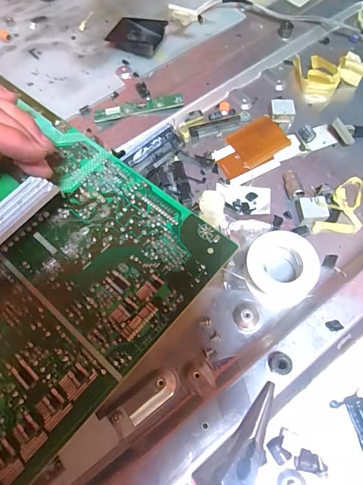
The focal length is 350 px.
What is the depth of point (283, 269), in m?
0.213
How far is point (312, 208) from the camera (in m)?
0.240
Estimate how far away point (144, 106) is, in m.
0.282
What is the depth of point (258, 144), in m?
0.269
